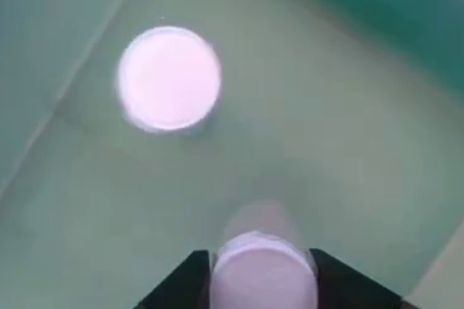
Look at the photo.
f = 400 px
- Along the image's horizontal axis, which side of the white cap at 223,304 do the jaws fall on?
1. left
2. right
- 2
- camera frame: the location of the small white-capped bottle at 260,288 relative to the white cap at 223,304, as left/right, up/down, forward/back distances? (Unit: centimeters)
- Right by 0.9 centimeters / up by 0.4 centimeters / back by 0.0 centimeters.
